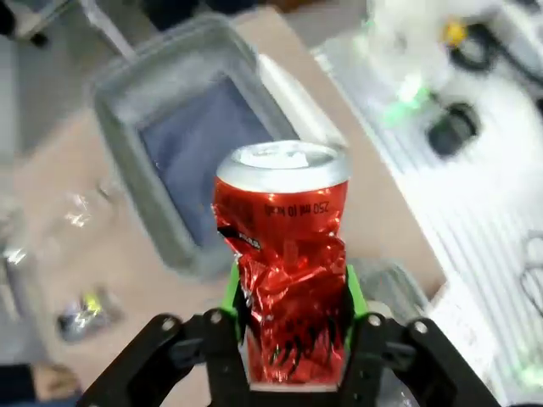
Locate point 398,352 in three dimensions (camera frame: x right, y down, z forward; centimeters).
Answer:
(4.4, 5.0, 9.3)

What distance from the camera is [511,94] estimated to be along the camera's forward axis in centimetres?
53.5

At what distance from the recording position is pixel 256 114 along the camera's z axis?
0.429 meters

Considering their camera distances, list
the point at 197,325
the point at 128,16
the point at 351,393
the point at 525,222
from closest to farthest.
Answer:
the point at 351,393
the point at 197,325
the point at 525,222
the point at 128,16

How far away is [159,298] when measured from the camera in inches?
15.99

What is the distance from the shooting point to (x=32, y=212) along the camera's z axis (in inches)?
17.93

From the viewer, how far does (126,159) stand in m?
0.373

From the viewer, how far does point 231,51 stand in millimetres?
418

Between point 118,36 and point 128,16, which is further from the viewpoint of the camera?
point 128,16

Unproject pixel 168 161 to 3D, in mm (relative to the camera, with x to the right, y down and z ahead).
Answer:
(-151, -68, 430)

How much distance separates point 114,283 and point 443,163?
626 millimetres

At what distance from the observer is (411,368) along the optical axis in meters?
0.093

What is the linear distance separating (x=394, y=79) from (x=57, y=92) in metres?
2.021

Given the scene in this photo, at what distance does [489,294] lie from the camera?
1.573ft

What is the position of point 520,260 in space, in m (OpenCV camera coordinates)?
(0.513, 0.109, 0.480)

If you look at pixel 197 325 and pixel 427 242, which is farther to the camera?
pixel 427 242

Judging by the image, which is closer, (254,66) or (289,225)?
(289,225)

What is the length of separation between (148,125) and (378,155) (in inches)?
13.67

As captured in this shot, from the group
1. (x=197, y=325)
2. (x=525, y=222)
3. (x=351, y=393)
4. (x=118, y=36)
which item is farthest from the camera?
(x=118, y=36)

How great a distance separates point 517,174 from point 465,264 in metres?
0.245

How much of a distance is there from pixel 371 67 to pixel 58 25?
8.277 feet

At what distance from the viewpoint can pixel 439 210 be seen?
52.5cm

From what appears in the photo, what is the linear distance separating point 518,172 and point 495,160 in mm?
71
